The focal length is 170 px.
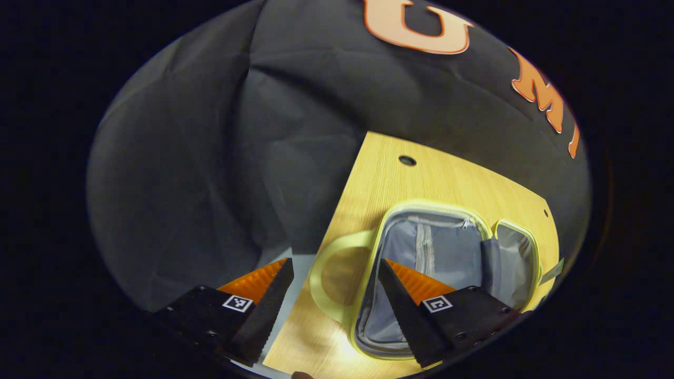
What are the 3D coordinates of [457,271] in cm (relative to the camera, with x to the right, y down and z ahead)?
(19.3, 14.2, 18.7)

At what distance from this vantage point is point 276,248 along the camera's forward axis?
3.268 ft

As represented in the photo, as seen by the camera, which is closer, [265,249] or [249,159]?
[249,159]

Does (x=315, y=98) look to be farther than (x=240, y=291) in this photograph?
Yes

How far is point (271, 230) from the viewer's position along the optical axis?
908 millimetres

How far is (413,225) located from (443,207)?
66mm

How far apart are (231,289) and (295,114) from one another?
60.9cm

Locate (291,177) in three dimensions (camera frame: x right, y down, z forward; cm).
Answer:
(-19.5, -7.8, 71.0)

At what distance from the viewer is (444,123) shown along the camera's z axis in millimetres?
435

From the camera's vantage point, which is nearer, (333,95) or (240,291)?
(240,291)

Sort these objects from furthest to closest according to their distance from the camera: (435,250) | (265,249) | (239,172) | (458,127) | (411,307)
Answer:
1. (265,249)
2. (239,172)
3. (458,127)
4. (435,250)
5. (411,307)

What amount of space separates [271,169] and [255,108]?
0.308 meters

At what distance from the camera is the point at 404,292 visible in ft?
0.275

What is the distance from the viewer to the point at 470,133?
1.370 feet

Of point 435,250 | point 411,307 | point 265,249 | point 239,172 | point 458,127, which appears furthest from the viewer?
point 265,249

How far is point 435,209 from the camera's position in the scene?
243mm

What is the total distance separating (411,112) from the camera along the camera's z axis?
1.467 ft

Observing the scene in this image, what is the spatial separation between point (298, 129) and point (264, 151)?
18.0cm

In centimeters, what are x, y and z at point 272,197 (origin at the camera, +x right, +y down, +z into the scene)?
(-32.0, 2.4, 80.3)

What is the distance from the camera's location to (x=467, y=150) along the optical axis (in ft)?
1.532

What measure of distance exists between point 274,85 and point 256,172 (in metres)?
0.431

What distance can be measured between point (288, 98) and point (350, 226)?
0.527 meters

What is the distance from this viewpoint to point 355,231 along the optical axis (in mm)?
260
